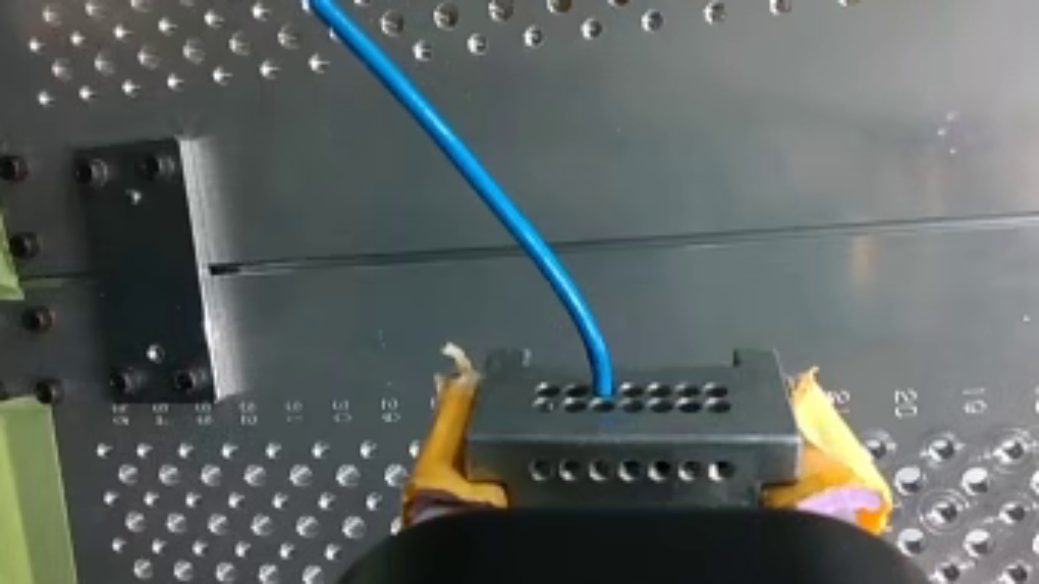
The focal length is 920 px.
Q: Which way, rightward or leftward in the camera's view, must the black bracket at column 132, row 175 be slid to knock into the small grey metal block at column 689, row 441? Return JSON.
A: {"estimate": "rightward"}
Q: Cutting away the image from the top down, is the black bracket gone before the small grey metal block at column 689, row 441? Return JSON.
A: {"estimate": "yes"}
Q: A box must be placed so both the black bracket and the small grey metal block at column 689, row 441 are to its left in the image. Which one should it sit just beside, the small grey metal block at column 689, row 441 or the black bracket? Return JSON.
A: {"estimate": "the small grey metal block"}
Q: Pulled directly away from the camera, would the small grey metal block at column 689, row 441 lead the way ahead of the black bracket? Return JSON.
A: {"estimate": "no"}
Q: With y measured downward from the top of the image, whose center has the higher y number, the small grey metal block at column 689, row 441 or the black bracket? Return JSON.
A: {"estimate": "the small grey metal block"}
